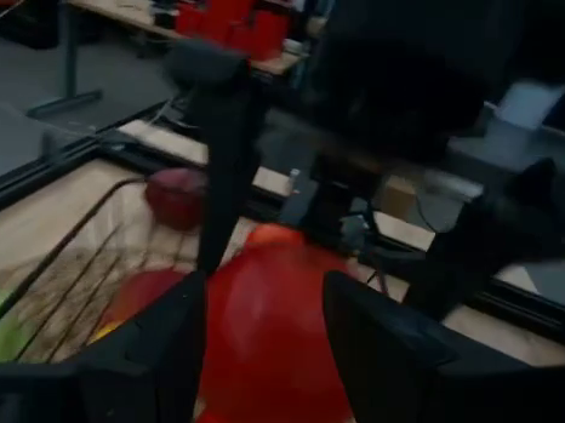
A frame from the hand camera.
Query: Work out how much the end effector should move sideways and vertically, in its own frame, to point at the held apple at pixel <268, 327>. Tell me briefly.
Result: It's 2 mm right and 27 mm down.
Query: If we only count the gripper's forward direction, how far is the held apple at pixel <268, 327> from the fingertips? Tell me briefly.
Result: The held apple at pixel <268, 327> is 21 mm ahead.
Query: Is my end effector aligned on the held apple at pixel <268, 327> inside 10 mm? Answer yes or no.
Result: no
